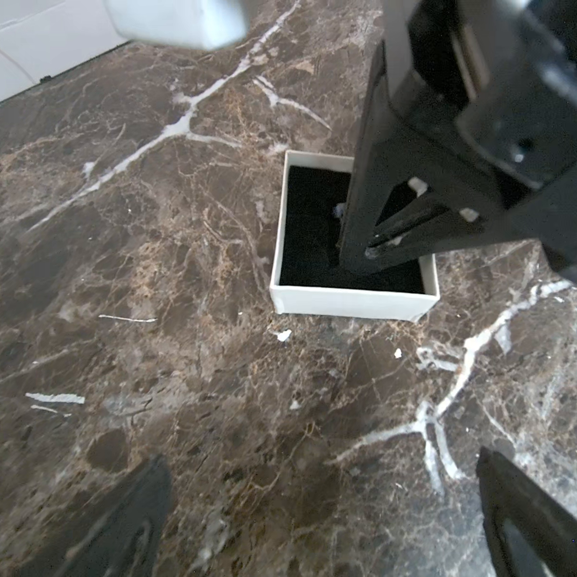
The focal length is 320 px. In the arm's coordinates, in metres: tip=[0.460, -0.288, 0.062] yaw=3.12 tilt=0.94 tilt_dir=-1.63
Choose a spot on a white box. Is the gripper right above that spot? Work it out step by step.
White box: pixel (293, 299)
Going straight down, the gripper lands at: (318, 467)
Offset right in the picture ~ -0.012 m
Offset up in the picture ~ 0.065 m
Picture right, in the arm's axes = (cos(yaw), sin(yaw)) = (cos(3.12), sin(3.12)) = (-1.000, 0.022)
Picture up, in the arm's axes = (-sin(yaw), cos(yaw)) = (-0.022, -1.000)
Move = offset right * picture right + offset up * picture up = -0.012 * (-1.000, 0.022) + 0.065 * (-0.022, -1.000) = (0.011, -0.065) m
Goal = tip + move = (0.460, -0.288) + (0.011, -0.065) = (0.471, -0.353) m
Length of the move = sqrt(0.011**2 + (-0.065)**2) = 0.066 m
Lined up (within 0.02 m)? 0.066 >= 0.02, so no
